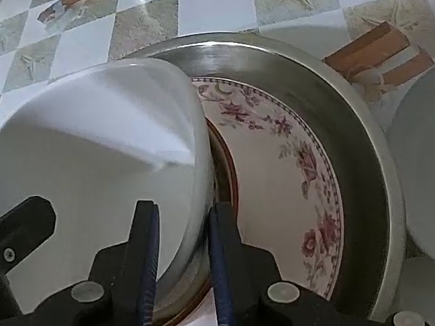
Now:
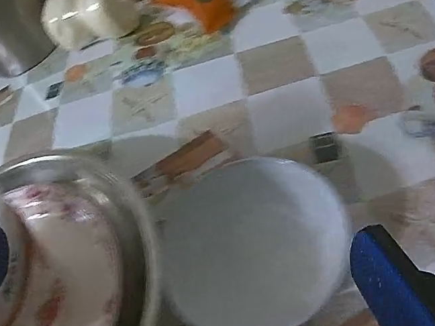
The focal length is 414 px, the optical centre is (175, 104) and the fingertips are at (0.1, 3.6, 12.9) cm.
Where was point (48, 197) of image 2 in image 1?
[206, 95]
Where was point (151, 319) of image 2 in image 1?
[394, 255]
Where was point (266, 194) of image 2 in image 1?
out of view
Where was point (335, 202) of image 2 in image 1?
out of view
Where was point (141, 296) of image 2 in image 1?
[377, 226]
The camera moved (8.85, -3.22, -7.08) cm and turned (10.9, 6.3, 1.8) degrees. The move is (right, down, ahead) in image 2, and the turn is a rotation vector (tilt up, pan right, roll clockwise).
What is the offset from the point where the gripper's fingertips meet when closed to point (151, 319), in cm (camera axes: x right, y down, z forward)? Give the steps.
Match in image 1: (394, 255)
Lens distortion: too large to triangulate
Depth by eye ≈ 20.4 cm
Right of the camera ≈ -1.3 cm
Down from the camera ≈ 11.7 cm
Offset = (right, down, depth) - fingertips = (-1.3, 11.7, 20.4) - (0.1, 3.6, 12.9) = (-1.4, 8.1, 7.5) cm
Would the fingertips close on that exact spot? no
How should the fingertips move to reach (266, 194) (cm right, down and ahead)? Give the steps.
Match in image 1: out of view, so can't triangulate
Depth by eye ≈ 26.3 cm
Right of the camera ≈ 5.9 cm
Down from the camera ≈ 5.9 cm
Offset = (right, down, depth) - fingertips = (5.9, 5.9, 26.3) - (0.1, 3.6, 12.9) = (5.8, 2.3, 13.4) cm
Would the fingertips close on that exact spot? no
